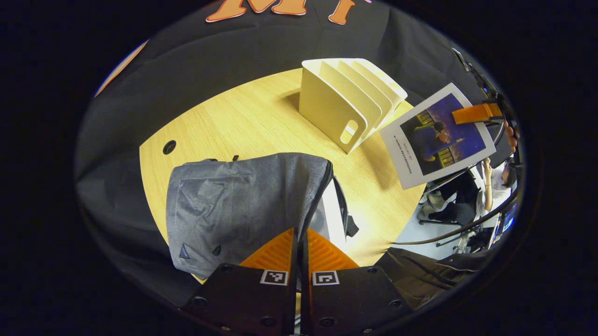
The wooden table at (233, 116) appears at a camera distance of 41.2 cm.
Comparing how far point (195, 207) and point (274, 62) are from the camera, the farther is point (274, 62).
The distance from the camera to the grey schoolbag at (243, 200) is 26.8 cm.
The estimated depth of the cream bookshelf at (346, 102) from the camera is 27.5 cm.
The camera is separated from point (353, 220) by 31.8 cm.
